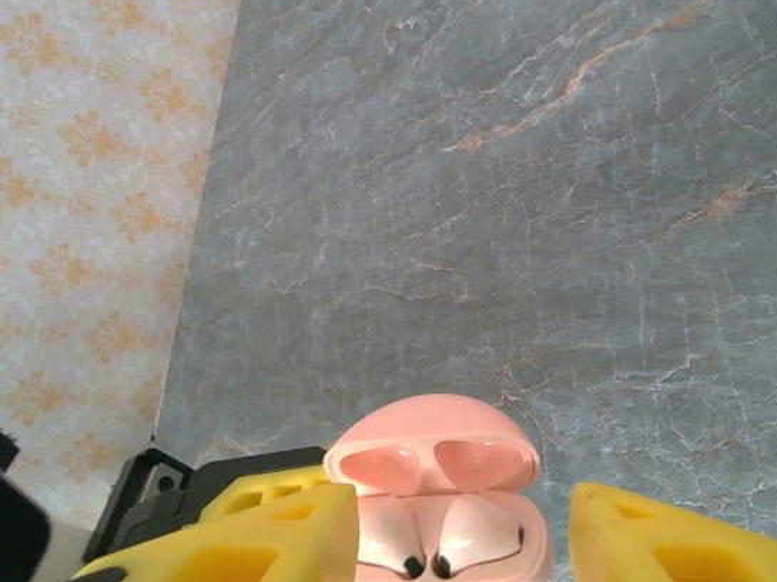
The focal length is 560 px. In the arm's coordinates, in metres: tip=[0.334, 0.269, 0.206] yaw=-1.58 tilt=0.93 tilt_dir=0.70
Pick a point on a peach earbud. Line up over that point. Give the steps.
Peach earbud: pixel (479, 534)
Where the gripper would land: (758, 448)
Offset right in the picture ≈ -0.009 m
Offset up in the picture ≈ -0.008 m
Picture right, in the arm's axes = (cos(yaw), sin(yaw)) = (cos(-1.58), sin(-1.58)) = (-0.009, -1.000)
Picture up, in the arm's axes = (-sin(yaw), cos(yaw)) = (1.000, -0.009)
Move = offset right × picture right + offset up × picture up = -0.009 × (-0.009, -1.000) + (-0.008) × (1.000, -0.009) = (-0.008, 0.009) m
Goal = tip + move = (0.334, 0.269) + (-0.008, 0.009) = (0.326, 0.278) m
Length of the move = √((-0.008)² + 0.009²) = 0.012 m
Already lined up (within 0.02 m)? 0.012 < 0.02, so yes
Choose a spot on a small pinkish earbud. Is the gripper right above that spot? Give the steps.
Small pinkish earbud: pixel (388, 538)
Where the gripper would land: (758, 448)
Offset right in the picture ≈ -0.025 m
Offset up in the picture ≈ -0.009 m
Picture right, in the arm's axes = (cos(yaw), sin(yaw)) = (cos(-1.58), sin(-1.58)) = (-0.009, -1.000)
Picture up, in the arm's axes = (-sin(yaw), cos(yaw)) = (1.000, -0.009)
Move = offset right × picture right + offset up × picture up = -0.025 × (-0.009, -1.000) + (-0.009) × (1.000, -0.009) = (-0.009, 0.025) m
Goal = tip + move = (0.334, 0.269) + (-0.009, 0.025) = (0.325, 0.294) m
Length of the move = √((-0.009)² + 0.025²) = 0.027 m
Lined up (within 0.02 m)? 0.027 ≥ 0.02, so no
